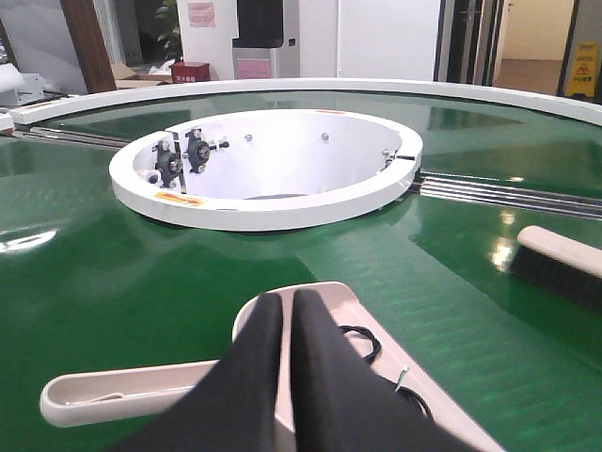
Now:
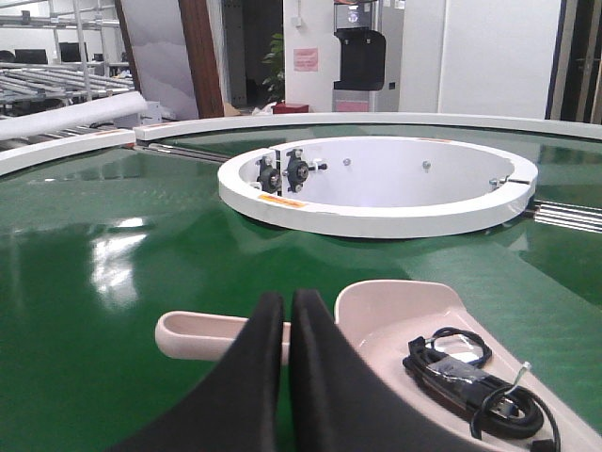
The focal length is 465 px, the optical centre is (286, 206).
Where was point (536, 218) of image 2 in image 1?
[422, 192]
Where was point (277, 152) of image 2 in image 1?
[175, 134]
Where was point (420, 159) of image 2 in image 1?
[319, 131]
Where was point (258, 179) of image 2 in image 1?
[156, 166]
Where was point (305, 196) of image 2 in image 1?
[209, 176]
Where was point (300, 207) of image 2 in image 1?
[200, 205]
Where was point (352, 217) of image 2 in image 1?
[252, 212]
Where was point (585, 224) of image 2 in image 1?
[463, 195]
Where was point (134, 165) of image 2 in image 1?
[14, 157]
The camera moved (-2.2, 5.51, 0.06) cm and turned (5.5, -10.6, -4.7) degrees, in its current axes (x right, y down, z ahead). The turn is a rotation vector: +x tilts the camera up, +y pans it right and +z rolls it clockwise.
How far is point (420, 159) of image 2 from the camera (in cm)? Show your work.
In image 1: (319, 131)
Lens distortion: small
With the camera's turn undone = (319, 131) rotated by (-5.5, 10.6, 4.7) degrees = (411, 181)
Shift in y = 181 - 159 = 22 px
Pixels from centre = 181 - 206 = -25 px
Depth = (focal length · move down - pixels from centre · move ahead) / shift = (465 · 5.51 - (-25) · 0.06) / 22 = (2562.15 - (-1.5)) / 22 = 2563.65 / 22 = 116.5 cm
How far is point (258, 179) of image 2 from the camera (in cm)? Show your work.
In image 1: (156, 166)
Lens distortion: small
With the camera's turn undone = (156, 166) rotated by (-5.5, 10.6, 4.7) degrees = (247, 205)
Shift in y = 205 - 179 = 26 px
Pixels from centre = 205 - 206 = -1 px
Depth = (focal length · move down - pixels from centre · move ahead) / shift = (465 · 5.51 - (-1) · 0.06) / 26 = (2562.15 - (-0.06)) / 26 = 2562.21 / 26 = 98.5 cm
